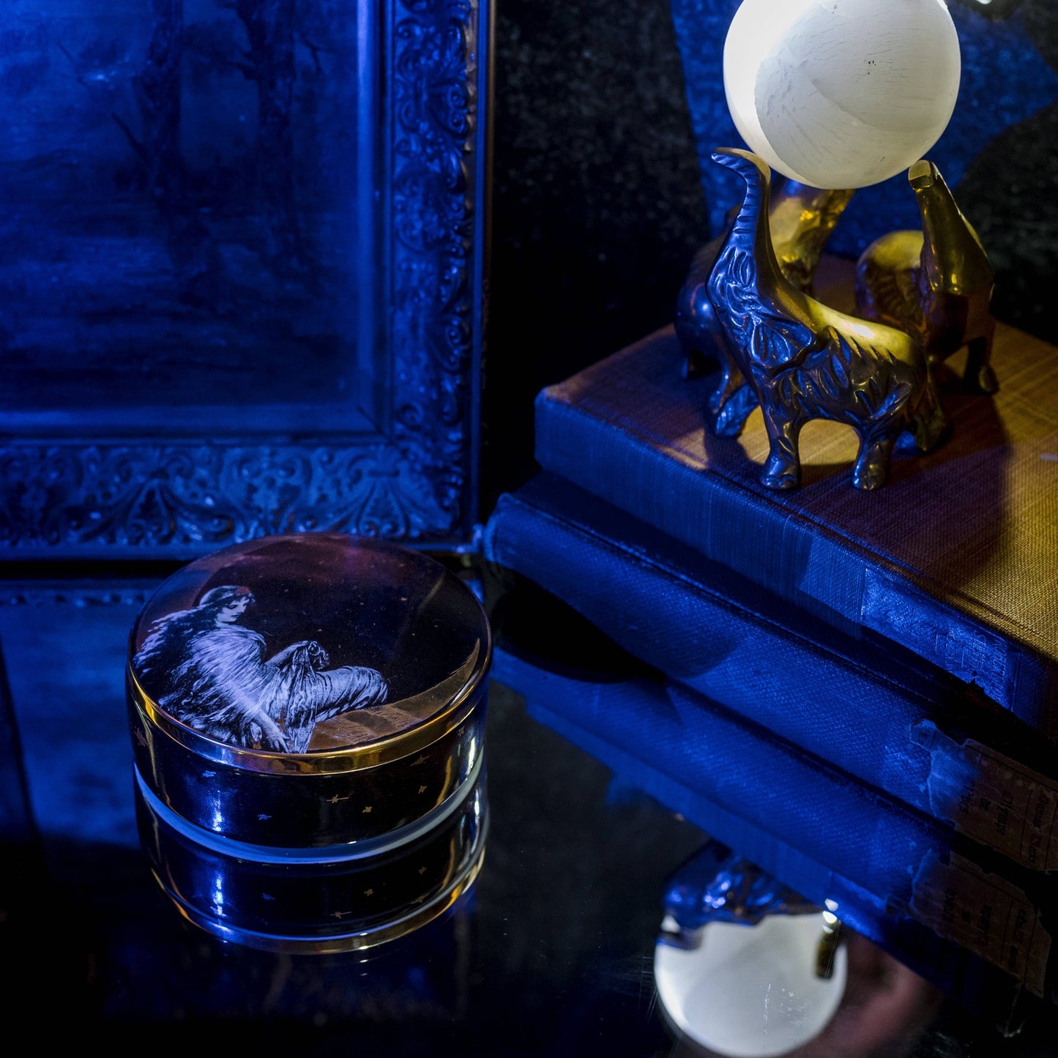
As the crow flies, the trinket box lid seen at (309, 653) to the brass animal figurine seen at (812, 354) is 5.9 inches.
Measured along its longest side, the trinket box lid is about 3.5 inches.
End to end, the brass animal figurine seen at (812, 354) spans about 3.7 inches.
